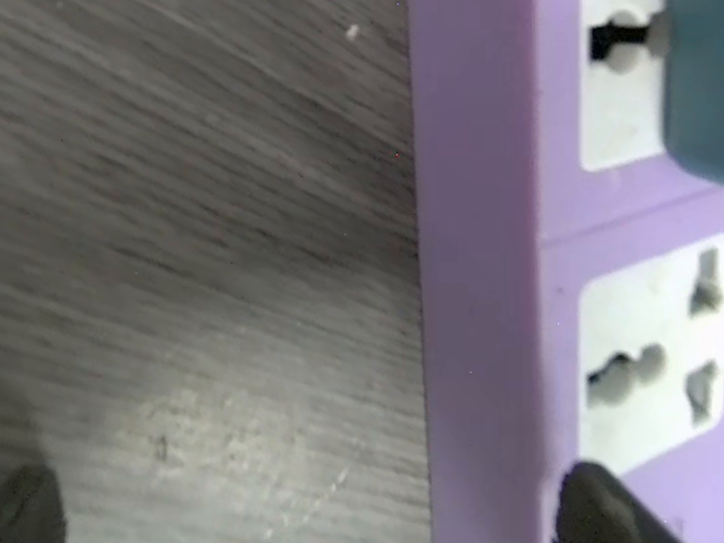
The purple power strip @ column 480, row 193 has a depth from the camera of 10.2 cm.
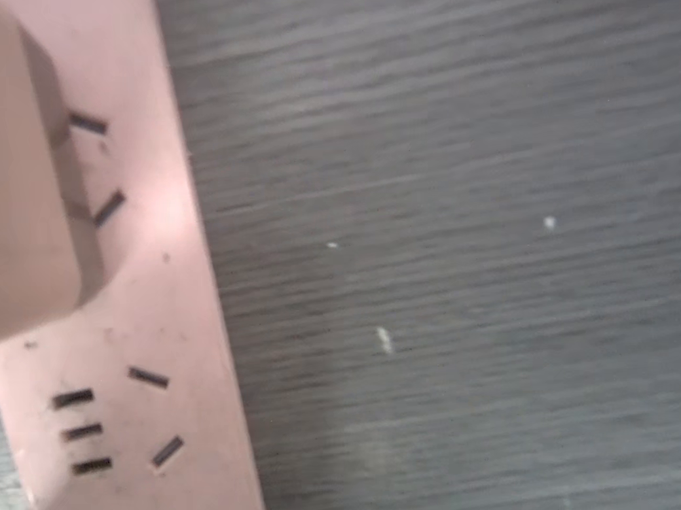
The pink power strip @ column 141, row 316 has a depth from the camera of 7.1 cm.
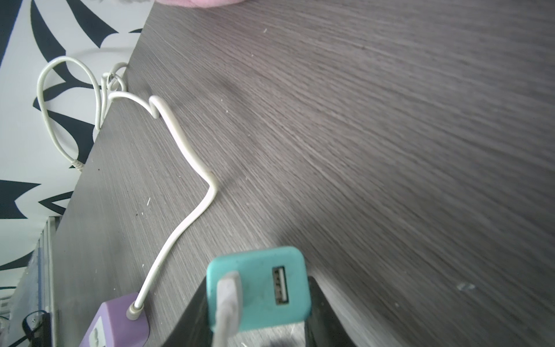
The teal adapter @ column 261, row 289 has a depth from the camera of 7.3 cm.
